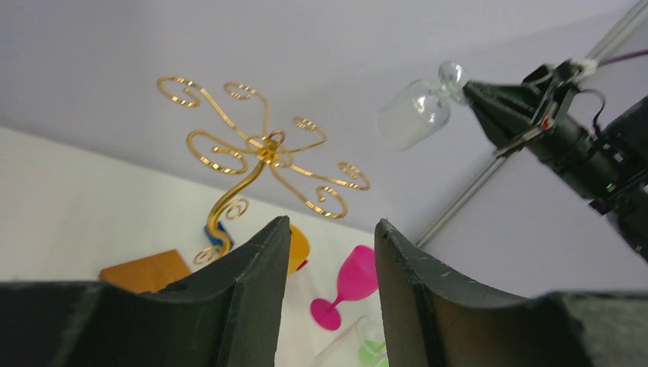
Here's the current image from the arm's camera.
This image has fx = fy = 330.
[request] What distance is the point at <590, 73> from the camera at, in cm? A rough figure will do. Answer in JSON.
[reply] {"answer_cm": 40}
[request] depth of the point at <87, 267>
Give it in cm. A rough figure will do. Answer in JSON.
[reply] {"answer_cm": 48}
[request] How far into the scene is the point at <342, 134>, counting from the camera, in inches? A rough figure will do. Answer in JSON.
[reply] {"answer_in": 33}
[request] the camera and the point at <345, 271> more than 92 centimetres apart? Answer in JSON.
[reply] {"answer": false}
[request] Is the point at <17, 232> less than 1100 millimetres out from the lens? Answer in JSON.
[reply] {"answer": true}
